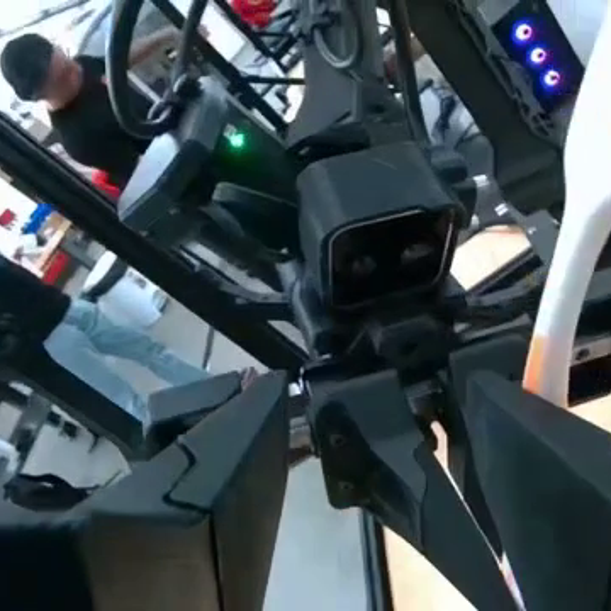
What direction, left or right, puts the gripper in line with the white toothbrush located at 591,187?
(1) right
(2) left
1

